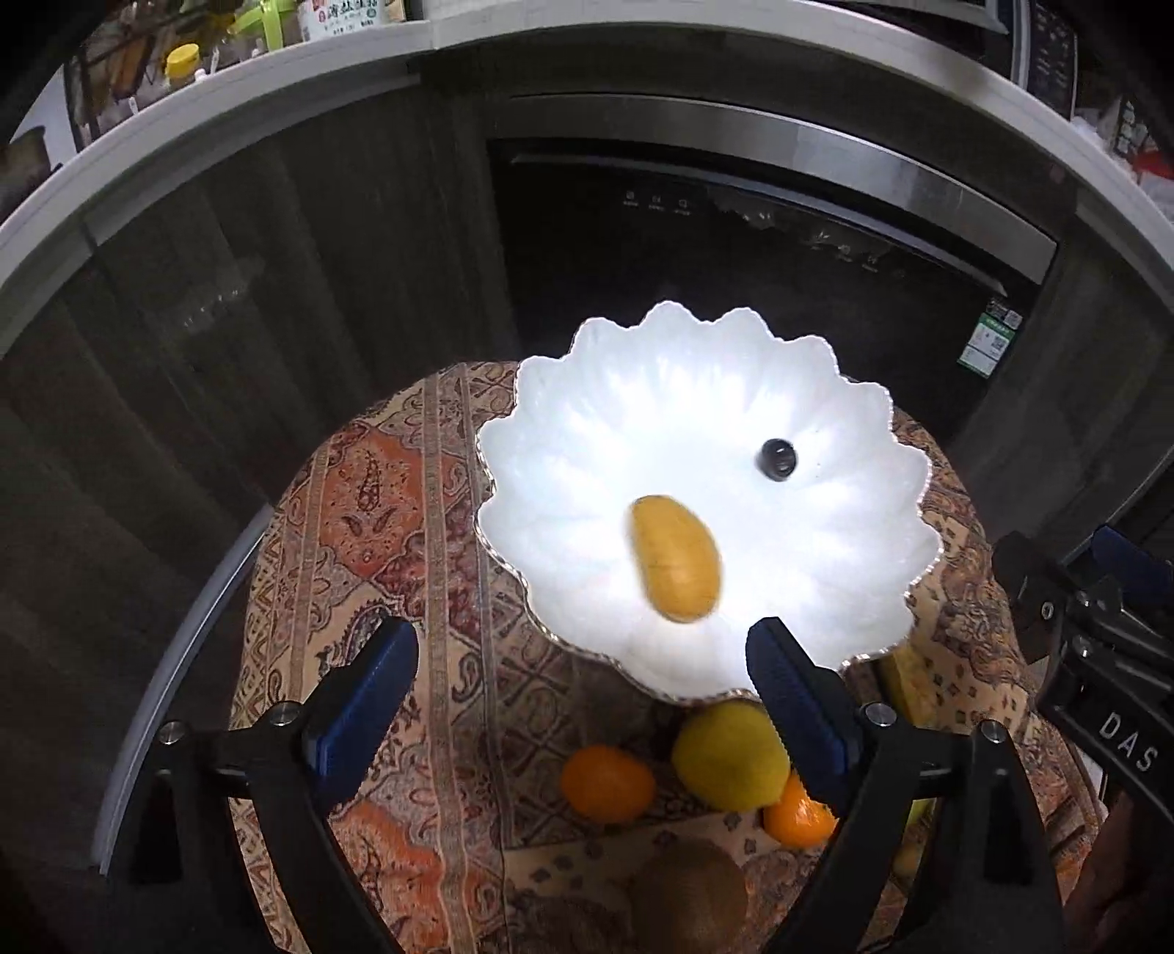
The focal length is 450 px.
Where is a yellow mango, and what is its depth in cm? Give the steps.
Position in the image: (676, 560)
Edges: (637, 567), (717, 547)
Span in the image = sqrt((717 - 637)^2 + (567 - 547)^2) = 82 px
Actual span ≈ 4.7 cm
Distance = focal length * actual span / span in the image = 450 * 4.7 / 82 = 25.8 cm
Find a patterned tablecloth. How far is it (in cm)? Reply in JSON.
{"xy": [412, 514], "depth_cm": 31.3}
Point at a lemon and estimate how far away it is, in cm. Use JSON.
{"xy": [731, 756], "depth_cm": 17.4}
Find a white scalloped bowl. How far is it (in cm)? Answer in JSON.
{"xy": [705, 412], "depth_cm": 33.3}
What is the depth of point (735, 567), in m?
0.273
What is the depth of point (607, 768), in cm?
18.4
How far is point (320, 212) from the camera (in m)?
0.302
